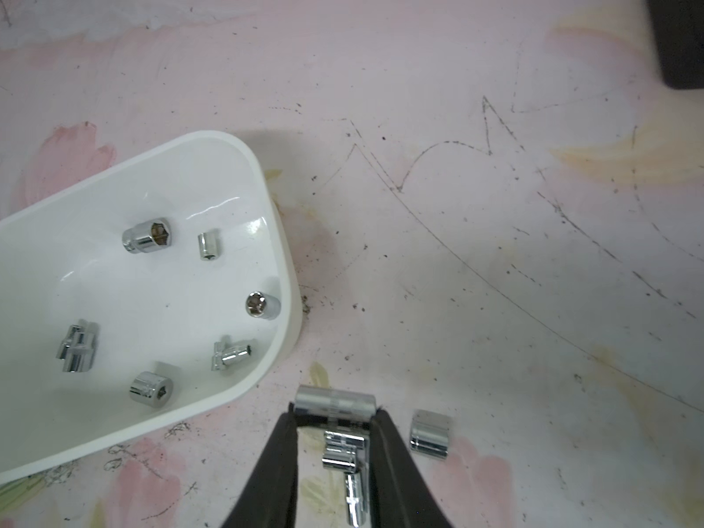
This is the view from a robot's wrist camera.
Query: How far does the storage box near column 26, row 274 lie from the point of view of this shot in m? Just the number.
Result: 0.225
Query: Find the depth of pixel column 446, row 310. Report lengths in m. Just the number.
Result: 0.211
Query: What distance is pixel column 18, row 104 from the camera at in m? Just the number.
Result: 0.325
Query: Distance, the storage box near column 26, row 274 to pixel column 18, row 104 in m? Just the number.
Result: 0.252
Query: Range to the socket near column 335, row 401 in m? Just the number.
Result: 0.094
Query: Please tell me the depth of pixel column 321, row 215 as seen from the camera. Report lengths in m. Just the number.
Result: 0.240
Query: Is pixel column 434, row 272 nearer the camera than pixel column 197, row 106 is? (Y/N)
Result: Y.
Query: For this image, is pixel column 639, row 422 less than 0.08 m away from the camera? (Y/N)
Result: N.
